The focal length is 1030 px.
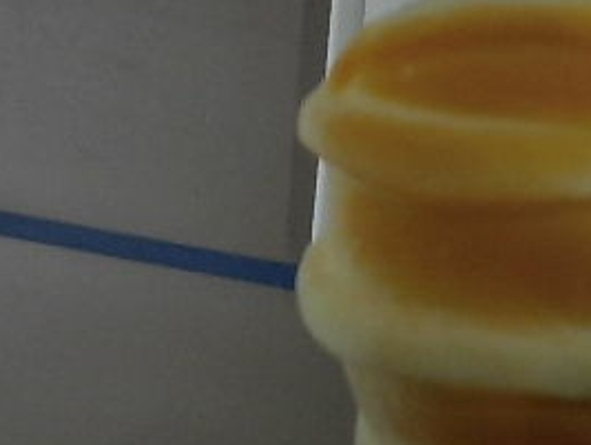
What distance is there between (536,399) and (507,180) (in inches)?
0.94

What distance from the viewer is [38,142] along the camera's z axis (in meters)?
0.407

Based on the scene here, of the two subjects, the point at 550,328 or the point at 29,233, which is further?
the point at 29,233

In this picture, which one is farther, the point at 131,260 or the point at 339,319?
the point at 131,260

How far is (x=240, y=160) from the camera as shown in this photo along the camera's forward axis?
1.292 ft

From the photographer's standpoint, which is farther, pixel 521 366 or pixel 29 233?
pixel 29 233

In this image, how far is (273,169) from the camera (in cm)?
39.2

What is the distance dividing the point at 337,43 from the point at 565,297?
0.888ft

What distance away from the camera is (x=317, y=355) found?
1.344 ft

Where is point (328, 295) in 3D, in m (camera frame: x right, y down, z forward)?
(0.004, 0.008, 0.117)

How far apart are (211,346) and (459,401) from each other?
1.016ft

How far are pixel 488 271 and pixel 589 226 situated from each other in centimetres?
1.2

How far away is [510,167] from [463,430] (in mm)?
29

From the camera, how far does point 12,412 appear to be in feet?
1.447

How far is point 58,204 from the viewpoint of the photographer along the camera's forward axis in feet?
1.355

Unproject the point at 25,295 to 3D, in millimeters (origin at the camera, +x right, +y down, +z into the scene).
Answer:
(-103, 28, 426)

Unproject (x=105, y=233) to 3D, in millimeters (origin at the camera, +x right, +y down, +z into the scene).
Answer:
(-72, 4, 412)

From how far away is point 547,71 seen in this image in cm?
10.9

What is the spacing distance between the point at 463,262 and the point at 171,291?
31.1cm

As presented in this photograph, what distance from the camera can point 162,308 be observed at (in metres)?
0.416

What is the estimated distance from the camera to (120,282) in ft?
1.367
